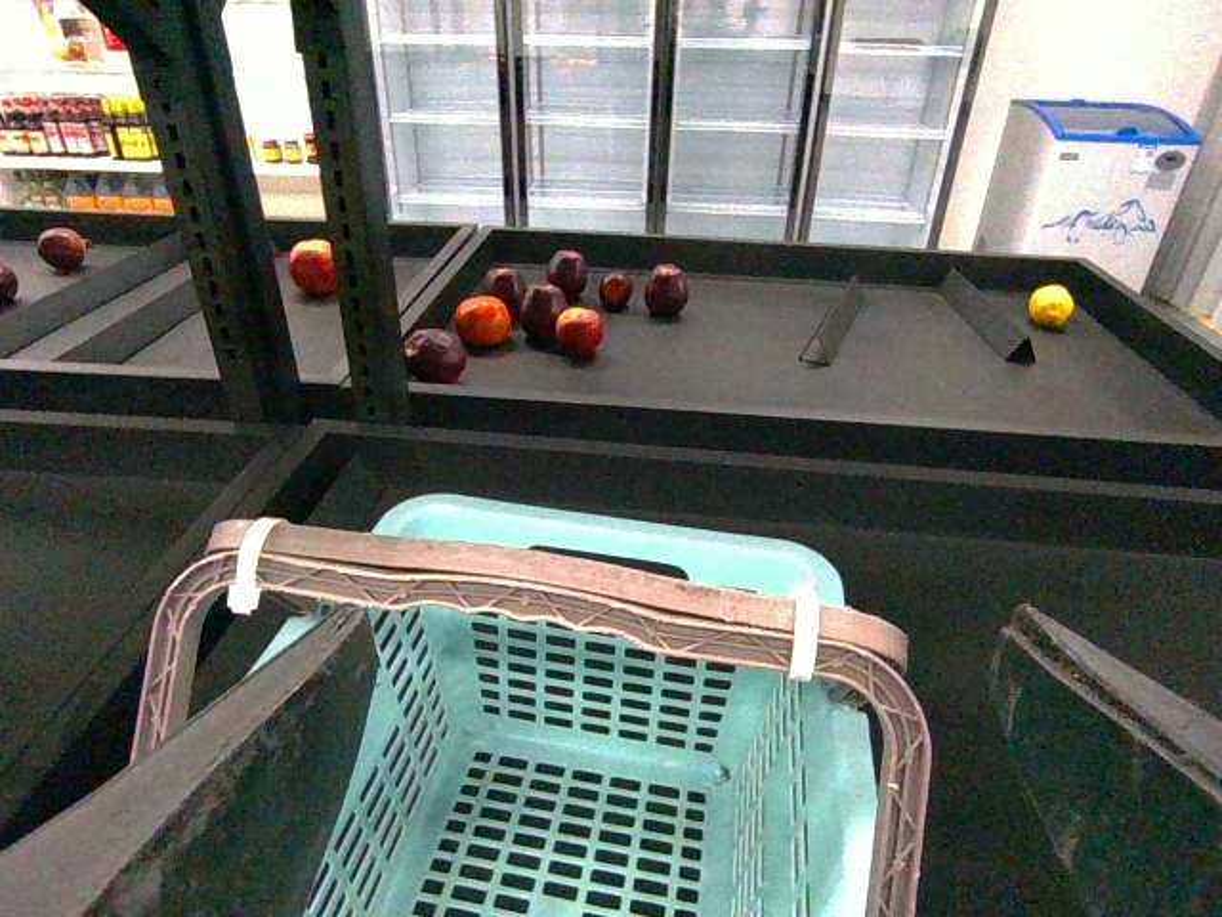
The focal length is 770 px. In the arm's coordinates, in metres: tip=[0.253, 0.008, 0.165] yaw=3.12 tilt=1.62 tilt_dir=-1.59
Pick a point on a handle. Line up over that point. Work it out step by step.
Handle: at (556, 583)
Spot straight below the gripper: below the image
Error right in the image ≈ -0.024 m
Error up in the image ≈ 0.144 m
Image right, in the arm's axes = (cos(yaw), sin(yaw)) = (cos(3.12), sin(3.12)) = (-1.000, 0.022)
Image up, in the arm's axes = (-sin(yaw), cos(yaw)) = (-0.022, -1.000)
Move = error right * image right + error up * image up = -0.024 * (-1.000, 0.022) + 0.144 * (-0.022, -1.000) = (0.021, -0.145) m
Target = tip + move = (0.253, 0.008) + (0.021, -0.145) = (0.274, -0.137) m
Distance to move = sqrt(0.021^2 + (-0.145)^2) = 0.147 m
Already lined up (within 0.02 m)? 0.147 >= 0.02, so no
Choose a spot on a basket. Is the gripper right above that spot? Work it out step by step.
Basket: at (764, 554)
Spot straight below the gripper: below the image
Error right in the image ≈ 0.098 m
Error up in the image ≈ 0.326 m
Image right, in the arm's axes = (cos(yaw), sin(yaw)) = (cos(3.12), sin(3.12)) = (-1.000, 0.022)
Image up, in the arm's axes = (-sin(yaw), cos(yaw)) = (-0.022, -1.000)
Move = error right * image right + error up * image up = 0.098 * (-1.000, 0.022) + 0.326 * (-0.022, -1.000) = (-0.105, -0.324) m
Target = tip + move = (0.253, 0.008) + (-0.105, -0.324) = (0.148, -0.316) m
Distance to move = sqrt((-0.105)^2 + (-0.324)^2) = 0.341 m
Lined up (within 0.02 m)? 0.341 >= 0.02, so no
